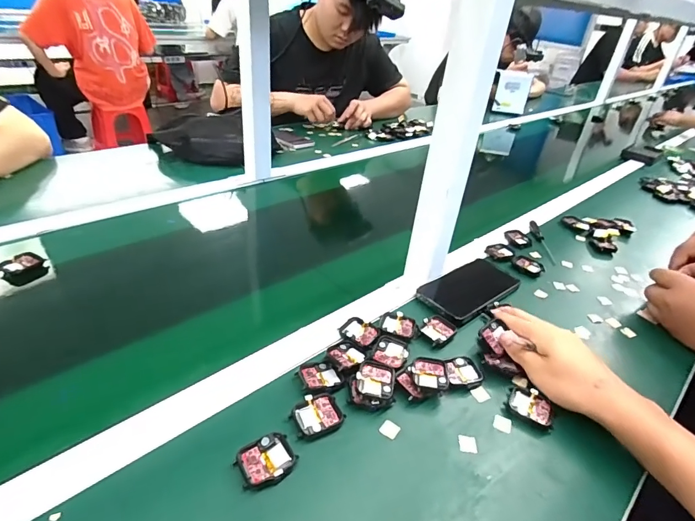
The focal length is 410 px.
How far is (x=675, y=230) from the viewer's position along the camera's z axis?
93.2 cm

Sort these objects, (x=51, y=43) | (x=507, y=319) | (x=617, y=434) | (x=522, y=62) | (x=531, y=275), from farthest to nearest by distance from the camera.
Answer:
(x=51, y=43) → (x=522, y=62) → (x=531, y=275) → (x=507, y=319) → (x=617, y=434)

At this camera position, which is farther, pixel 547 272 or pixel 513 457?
pixel 547 272

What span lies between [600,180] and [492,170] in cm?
91.9

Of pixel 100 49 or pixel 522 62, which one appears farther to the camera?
pixel 100 49

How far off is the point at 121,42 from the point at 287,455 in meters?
2.736

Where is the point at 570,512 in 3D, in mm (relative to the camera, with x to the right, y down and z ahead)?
(188, 213, 343)

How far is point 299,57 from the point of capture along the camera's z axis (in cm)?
122.8

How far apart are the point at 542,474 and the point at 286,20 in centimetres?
125.7

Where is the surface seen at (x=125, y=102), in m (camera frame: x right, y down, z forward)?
(-1.333, -0.945, 2.435)

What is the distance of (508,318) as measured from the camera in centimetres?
48.9

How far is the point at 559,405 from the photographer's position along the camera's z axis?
0.416 metres

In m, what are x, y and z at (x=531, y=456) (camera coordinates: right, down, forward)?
(0.173, 0.184, 0.381)

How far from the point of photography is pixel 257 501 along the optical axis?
324mm

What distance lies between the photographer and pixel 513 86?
1590mm

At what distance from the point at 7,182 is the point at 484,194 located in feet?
6.486

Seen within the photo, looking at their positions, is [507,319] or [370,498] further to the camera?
[507,319]

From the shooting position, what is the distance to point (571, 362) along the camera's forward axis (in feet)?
1.354

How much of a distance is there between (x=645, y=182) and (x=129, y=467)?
4.100 ft

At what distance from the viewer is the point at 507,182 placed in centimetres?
209.6

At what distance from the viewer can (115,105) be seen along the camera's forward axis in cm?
243.8

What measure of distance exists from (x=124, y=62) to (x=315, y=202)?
1.789m

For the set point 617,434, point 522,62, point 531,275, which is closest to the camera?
point 617,434
